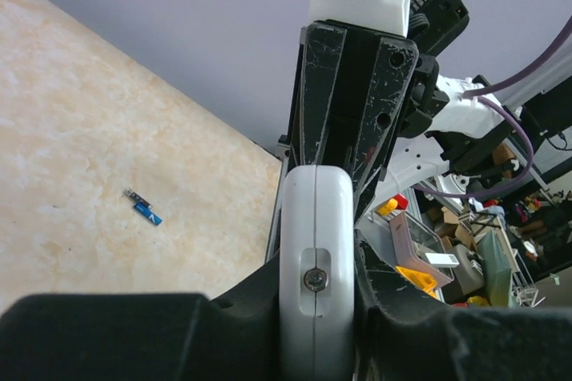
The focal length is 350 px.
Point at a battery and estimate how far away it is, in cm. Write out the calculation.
Position in the image: (140, 207)
Opposite edges: (135, 203), (159, 223)
Size in pixels = √((159 − 135)² + (223 − 203)²) = 31 px
True size ≈ 4.4 cm
Distance = focal length × true size / size in pixels = 350 × 4.4 / 31 = 49.7 cm
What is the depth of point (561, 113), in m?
0.841
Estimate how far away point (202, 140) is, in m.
0.682
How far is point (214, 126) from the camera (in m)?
0.738
